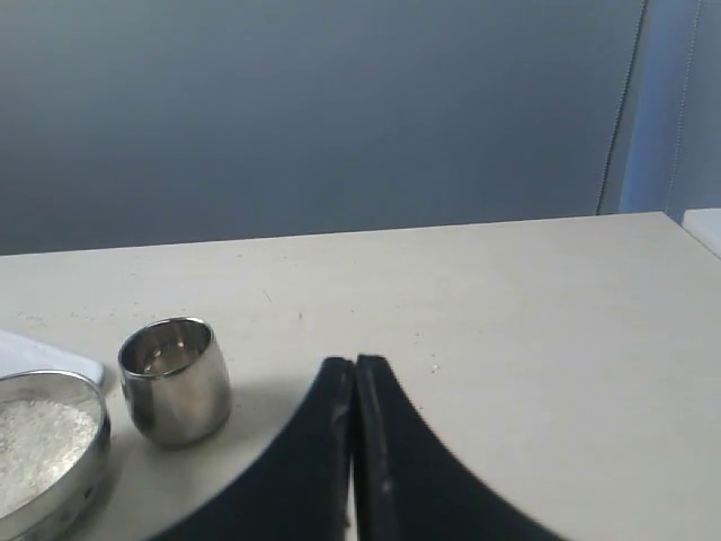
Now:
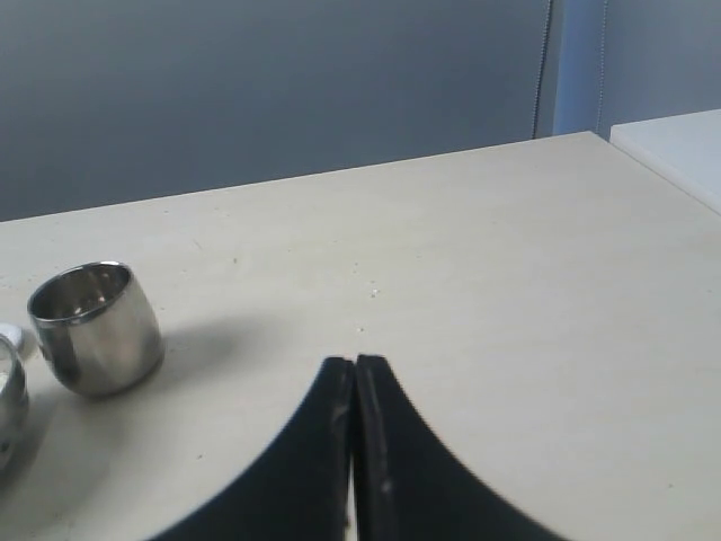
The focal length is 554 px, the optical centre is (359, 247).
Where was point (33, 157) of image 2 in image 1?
[118, 185]
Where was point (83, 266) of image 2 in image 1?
[170, 320]
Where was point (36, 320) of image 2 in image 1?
[125, 371]
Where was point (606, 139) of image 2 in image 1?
[678, 223]
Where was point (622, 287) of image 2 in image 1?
[688, 395]
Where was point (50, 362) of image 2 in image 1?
[130, 406]
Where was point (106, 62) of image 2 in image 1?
[195, 104]
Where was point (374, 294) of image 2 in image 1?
[434, 370]
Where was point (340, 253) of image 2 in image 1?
[402, 320]
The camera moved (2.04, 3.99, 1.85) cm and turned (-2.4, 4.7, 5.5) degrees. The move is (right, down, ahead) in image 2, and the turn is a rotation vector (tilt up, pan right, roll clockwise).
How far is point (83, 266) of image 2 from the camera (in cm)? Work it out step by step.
Match in image 1: (170, 320)
Lens distortion: small
Without the rotation = (170, 320) rotated by (2.4, -4.7, -5.5) degrees = (126, 319)
Parallax in y = 319 − 266 = 53 px
Pixels from centre = 319 − 247 = 72 px
Depth = (focal length × move down − pixels from centre × move ahead) ÷ parallax = (554 × 3.99 − 72 × 1.85) ÷ 53 = (2210.46 − 133.2) ÷ 53 = 2077.26 ÷ 53 = 39.2 cm
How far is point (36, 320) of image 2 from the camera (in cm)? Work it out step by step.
Match in image 1: (125, 371)
Lens distortion: small
Without the rotation = (125, 371) rotated by (2.4, -4.7, -5.5) degrees = (84, 376)
Parallax in y = 376 − 320 = 56 px
Pixels from centre = 376 − 247 = 129 px
Depth = (focal length × move down − pixels from centre × move ahead) ÷ parallax = (554 × 3.99 − 129 × 1.85) ÷ 56 = (2210.46 − 238.65) ÷ 56 = 1971.81 ÷ 56 = 35.2 cm
